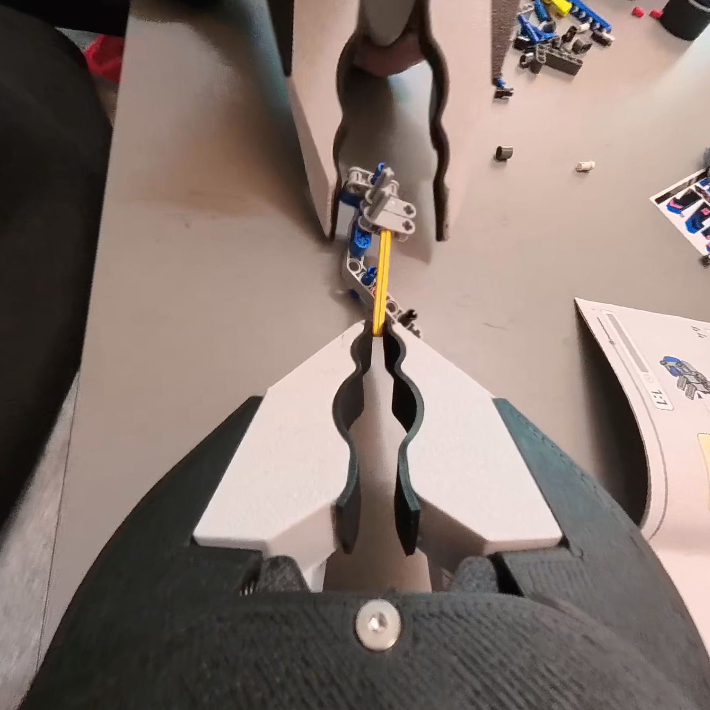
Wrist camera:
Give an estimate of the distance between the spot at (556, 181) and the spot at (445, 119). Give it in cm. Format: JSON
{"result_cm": 11.9}
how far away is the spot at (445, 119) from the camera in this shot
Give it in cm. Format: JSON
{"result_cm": 16.2}
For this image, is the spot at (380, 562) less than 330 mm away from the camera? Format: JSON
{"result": true}
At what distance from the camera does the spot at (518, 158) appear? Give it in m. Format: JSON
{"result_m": 0.240}
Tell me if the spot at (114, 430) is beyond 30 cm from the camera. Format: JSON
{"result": false}
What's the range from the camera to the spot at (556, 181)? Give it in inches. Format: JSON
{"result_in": 9.4}
